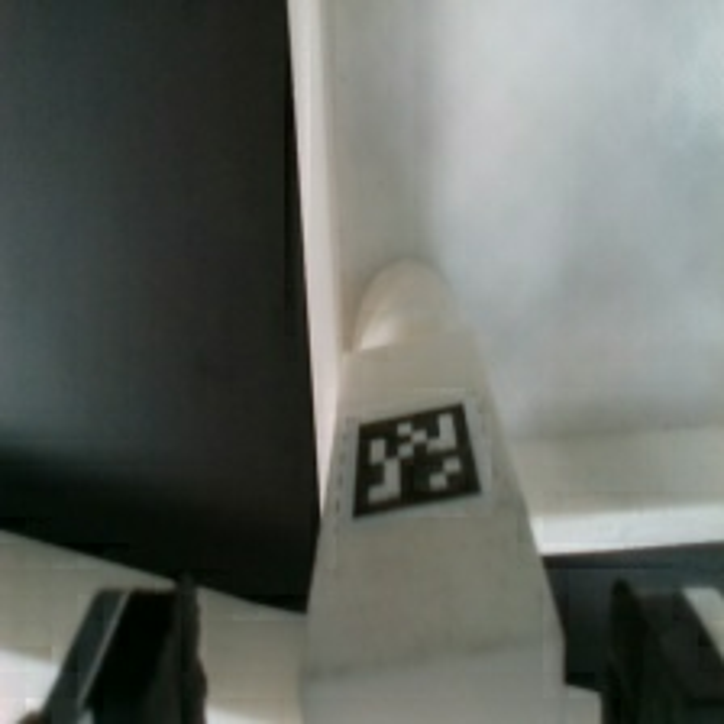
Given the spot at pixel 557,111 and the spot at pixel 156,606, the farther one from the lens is the spot at pixel 557,111.
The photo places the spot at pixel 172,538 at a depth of 172 millimetres.
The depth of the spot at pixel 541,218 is 147 millimetres.
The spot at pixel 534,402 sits 159 millimetres from the camera.
